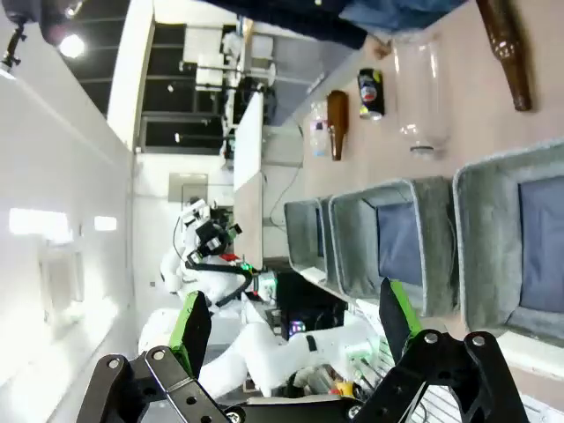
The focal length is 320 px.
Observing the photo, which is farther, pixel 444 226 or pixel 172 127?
pixel 172 127

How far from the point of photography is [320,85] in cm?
319.0

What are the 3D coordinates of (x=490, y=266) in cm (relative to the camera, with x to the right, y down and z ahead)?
(27.4, 6.6, 36.6)

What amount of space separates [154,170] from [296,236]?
461.5 cm

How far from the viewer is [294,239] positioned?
1.057 metres

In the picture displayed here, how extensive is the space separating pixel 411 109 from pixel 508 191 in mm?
302

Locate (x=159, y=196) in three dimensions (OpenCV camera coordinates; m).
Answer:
(-2.115, -0.343, 5.096)

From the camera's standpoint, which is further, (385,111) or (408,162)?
(385,111)

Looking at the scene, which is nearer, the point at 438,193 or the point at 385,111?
the point at 438,193

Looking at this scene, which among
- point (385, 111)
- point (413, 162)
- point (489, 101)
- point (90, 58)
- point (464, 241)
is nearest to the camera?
point (464, 241)

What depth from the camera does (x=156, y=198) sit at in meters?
5.091

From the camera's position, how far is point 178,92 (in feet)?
15.226

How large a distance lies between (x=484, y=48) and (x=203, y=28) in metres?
5.137

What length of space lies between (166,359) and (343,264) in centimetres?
62.9

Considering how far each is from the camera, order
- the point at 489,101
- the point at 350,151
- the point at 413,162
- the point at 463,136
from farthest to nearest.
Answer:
1. the point at 350,151
2. the point at 413,162
3. the point at 463,136
4. the point at 489,101

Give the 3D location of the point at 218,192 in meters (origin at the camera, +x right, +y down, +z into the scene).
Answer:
(-1.119, -0.410, 5.199)

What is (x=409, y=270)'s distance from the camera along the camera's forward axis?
581 millimetres

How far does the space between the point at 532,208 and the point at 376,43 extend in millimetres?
580

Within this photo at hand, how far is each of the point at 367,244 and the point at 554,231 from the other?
1.439 ft

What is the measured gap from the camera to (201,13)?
4288 mm

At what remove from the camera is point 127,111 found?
4.407 meters

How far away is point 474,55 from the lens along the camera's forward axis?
0.408 meters

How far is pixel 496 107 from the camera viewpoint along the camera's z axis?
382 mm
